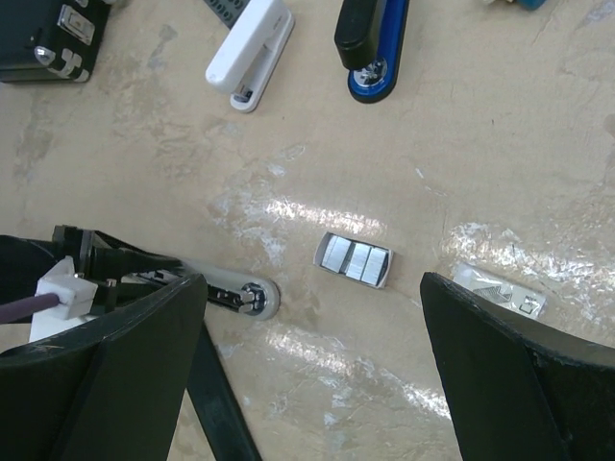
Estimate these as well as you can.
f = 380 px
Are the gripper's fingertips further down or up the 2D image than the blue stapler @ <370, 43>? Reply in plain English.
In the 2D image, the gripper's fingertips appear further down.
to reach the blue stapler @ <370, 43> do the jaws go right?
yes
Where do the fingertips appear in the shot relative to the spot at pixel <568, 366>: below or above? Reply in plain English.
In the shot, the fingertips are above the spot at pixel <568, 366>.
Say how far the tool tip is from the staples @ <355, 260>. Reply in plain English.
The separation between the fingertips and the staples @ <355, 260> measures 14.1 centimetres.
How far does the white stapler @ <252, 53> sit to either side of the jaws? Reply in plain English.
The left/right gap between the gripper fingers and the white stapler @ <252, 53> measures 5.4 centimetres to the left.
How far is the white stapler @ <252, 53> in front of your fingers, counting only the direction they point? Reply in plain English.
The gripper's remaining advance to be level with the white stapler @ <252, 53> is 25.4 centimetres.
